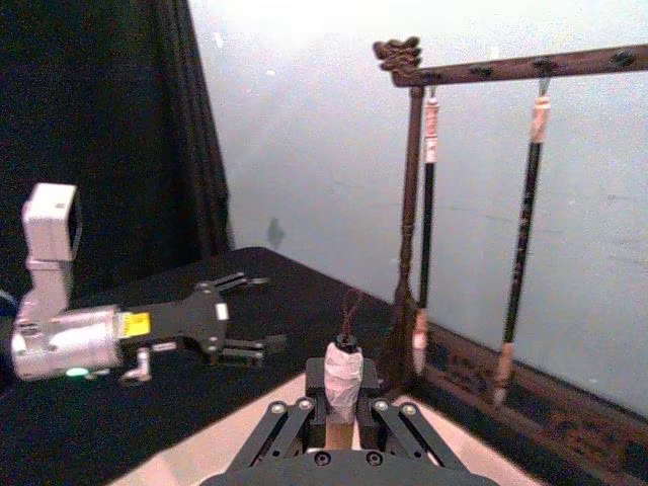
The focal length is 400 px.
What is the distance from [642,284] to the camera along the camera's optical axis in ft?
1.241

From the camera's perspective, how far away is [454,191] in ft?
1.671

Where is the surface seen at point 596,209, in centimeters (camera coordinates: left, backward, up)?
(-27.1, -38.9, 3.4)

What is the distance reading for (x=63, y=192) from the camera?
269 mm

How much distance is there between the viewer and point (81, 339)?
0.336m

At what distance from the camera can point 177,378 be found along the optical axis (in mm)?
515

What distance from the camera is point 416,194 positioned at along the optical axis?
0.359 m

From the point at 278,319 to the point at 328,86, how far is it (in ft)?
1.230

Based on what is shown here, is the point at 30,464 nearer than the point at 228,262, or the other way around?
the point at 30,464

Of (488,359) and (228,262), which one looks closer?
(488,359)

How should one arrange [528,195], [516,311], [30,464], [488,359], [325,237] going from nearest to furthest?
[528,195], [516,311], [488,359], [30,464], [325,237]

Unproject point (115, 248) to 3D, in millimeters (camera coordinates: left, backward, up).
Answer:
(452, -871, -11)

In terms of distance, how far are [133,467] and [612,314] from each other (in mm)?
506

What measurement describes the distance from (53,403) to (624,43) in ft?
2.329

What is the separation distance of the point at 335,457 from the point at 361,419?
1.55 inches

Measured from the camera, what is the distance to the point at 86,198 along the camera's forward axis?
0.818 m

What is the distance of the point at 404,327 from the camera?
0.404m

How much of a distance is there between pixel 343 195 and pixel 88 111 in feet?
1.807

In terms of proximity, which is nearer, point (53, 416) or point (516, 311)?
point (516, 311)

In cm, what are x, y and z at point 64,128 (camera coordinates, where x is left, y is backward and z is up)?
(50.3, -77.2, 22.5)

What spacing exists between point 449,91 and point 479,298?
0.264 m

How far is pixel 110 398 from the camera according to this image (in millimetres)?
486

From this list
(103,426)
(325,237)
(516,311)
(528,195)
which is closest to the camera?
(528,195)
